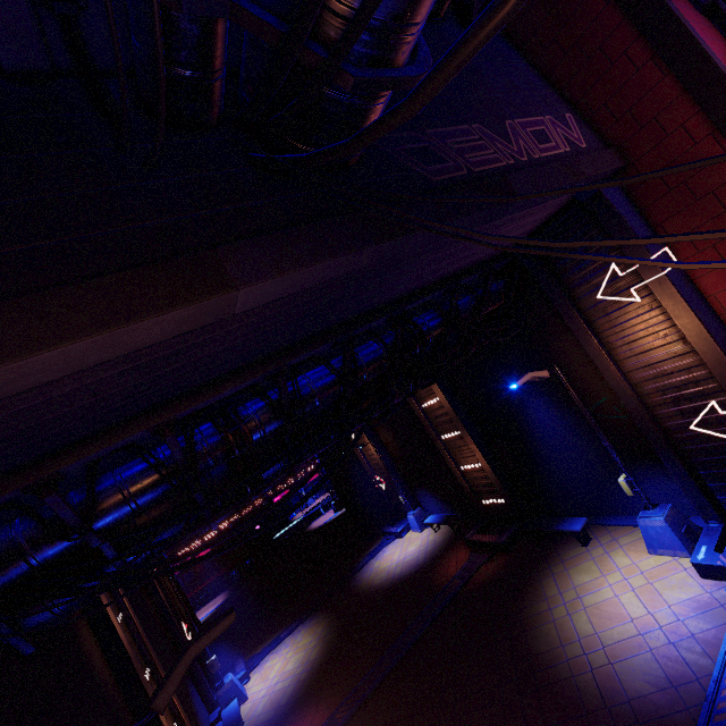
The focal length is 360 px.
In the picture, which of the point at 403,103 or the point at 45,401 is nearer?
the point at 403,103

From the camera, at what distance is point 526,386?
42.5 feet

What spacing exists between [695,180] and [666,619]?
9.75 metres

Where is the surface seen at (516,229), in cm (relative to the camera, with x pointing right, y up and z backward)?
(353, 306, -833)

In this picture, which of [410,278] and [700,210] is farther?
[700,210]

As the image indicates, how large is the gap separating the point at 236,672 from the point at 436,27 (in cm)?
2446

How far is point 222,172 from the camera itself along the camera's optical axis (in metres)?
4.04

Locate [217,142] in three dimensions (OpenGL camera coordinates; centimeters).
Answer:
(-169, 255, -420)

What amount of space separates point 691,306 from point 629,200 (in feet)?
9.36

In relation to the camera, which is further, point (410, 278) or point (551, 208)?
point (551, 208)

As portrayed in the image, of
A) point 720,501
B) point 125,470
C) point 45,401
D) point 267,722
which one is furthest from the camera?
point 267,722

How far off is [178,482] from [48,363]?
4138 mm

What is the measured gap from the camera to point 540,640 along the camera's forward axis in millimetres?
9656

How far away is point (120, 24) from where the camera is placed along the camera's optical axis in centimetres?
376

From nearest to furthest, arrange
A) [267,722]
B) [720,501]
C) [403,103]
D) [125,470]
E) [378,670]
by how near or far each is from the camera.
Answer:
[403,103] < [125,470] < [720,501] < [378,670] < [267,722]

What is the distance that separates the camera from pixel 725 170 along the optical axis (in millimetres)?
7355

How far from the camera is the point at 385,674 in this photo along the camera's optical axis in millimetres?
11680

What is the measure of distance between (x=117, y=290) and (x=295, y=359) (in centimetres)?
374

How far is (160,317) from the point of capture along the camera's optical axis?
308 centimetres

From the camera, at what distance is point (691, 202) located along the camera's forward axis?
792 centimetres

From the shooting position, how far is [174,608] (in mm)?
17766

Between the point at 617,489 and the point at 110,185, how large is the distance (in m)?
14.9

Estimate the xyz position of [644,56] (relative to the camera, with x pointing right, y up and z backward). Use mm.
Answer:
(5870, 6389, -7559)
